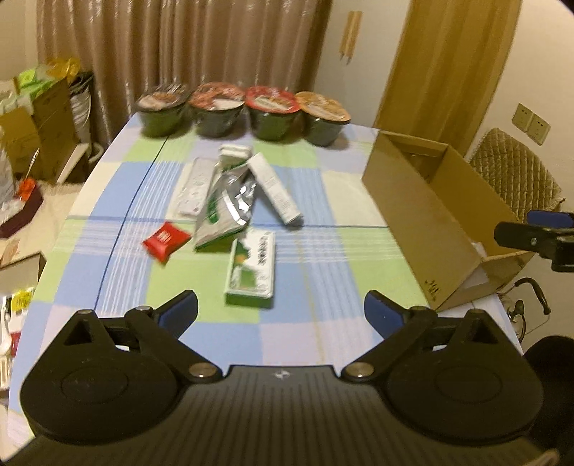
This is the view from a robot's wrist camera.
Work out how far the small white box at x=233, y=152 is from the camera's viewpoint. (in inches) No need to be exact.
19 in
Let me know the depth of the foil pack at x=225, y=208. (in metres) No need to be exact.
0.37 m
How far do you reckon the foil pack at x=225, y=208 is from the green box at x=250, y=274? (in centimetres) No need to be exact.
11 cm
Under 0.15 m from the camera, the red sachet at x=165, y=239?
Nope
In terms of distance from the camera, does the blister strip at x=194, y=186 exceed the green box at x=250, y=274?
Yep
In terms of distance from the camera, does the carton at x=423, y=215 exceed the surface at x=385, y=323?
Yep
